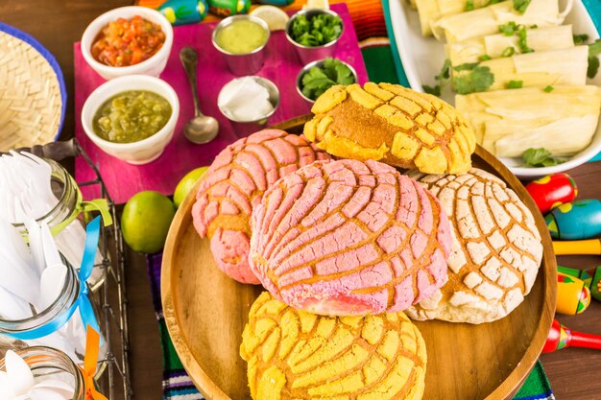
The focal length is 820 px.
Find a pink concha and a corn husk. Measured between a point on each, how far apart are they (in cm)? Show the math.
Pink concha: pixel (349, 240), depth ≈ 47.7 cm
Corn husk: pixel (505, 41), depth ≈ 76.9 cm
Offset in the image plane ≈ 23.8 cm
Depth offset = 76.9 − 47.7 = 29.2 cm
Total distance = √(offset in the image plane² + depth offset²) = √(23.8² + 29.2²) = 37.7 cm
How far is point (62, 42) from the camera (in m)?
0.839
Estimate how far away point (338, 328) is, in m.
0.489
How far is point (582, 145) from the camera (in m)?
0.710
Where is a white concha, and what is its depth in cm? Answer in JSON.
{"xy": [483, 248], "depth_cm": 52.2}
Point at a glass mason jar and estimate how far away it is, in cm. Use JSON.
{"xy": [71, 230], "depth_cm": 56.7}
